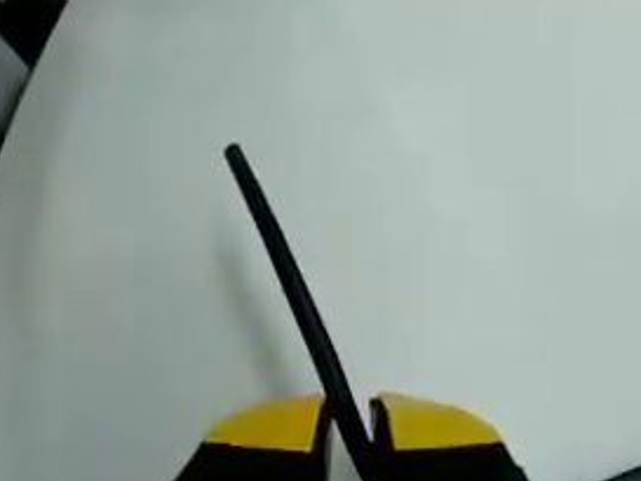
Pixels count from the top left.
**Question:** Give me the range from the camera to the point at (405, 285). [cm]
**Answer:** ~18.1 cm

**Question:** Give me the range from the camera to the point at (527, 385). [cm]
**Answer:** ~15.1 cm

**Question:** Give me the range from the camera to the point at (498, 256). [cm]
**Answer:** ~18.3 cm

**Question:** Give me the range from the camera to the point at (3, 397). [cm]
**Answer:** ~16.2 cm

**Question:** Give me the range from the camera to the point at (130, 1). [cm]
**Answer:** ~36.5 cm

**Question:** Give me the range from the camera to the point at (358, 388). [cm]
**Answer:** ~15.9 cm

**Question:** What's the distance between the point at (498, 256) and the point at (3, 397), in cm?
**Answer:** ~20.5 cm

